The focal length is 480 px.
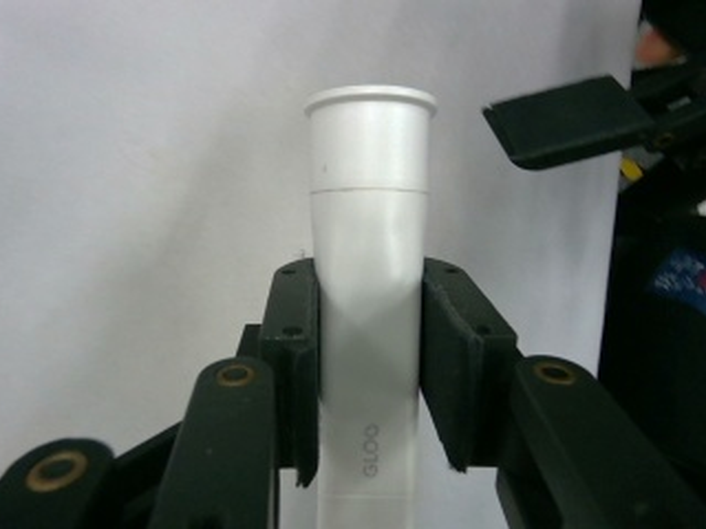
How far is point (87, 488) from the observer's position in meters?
0.052

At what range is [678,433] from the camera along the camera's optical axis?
0.251 m

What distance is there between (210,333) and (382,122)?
100 millimetres

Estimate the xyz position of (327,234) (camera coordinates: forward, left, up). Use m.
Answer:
(0.083, 0.004, 0.005)

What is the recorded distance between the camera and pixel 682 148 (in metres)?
0.149

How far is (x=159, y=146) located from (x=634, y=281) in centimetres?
27.6

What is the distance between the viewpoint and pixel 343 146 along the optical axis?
8.0cm

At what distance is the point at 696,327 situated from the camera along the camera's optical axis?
26.7 cm

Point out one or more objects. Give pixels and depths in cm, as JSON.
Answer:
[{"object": "white glue stick", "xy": [371, 199], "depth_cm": 8.0}]

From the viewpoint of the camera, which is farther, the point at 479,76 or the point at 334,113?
the point at 479,76

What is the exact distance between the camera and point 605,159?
0.231 metres

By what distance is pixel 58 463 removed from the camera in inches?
2.17

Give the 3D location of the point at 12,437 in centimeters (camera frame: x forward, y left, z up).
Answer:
(12.8, 9.5, -4.8)

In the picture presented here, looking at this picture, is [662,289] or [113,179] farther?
[662,289]

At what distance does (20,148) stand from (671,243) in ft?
1.133

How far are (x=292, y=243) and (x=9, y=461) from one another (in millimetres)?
106

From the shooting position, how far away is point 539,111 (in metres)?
0.141

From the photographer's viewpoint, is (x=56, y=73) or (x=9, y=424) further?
(x=56, y=73)
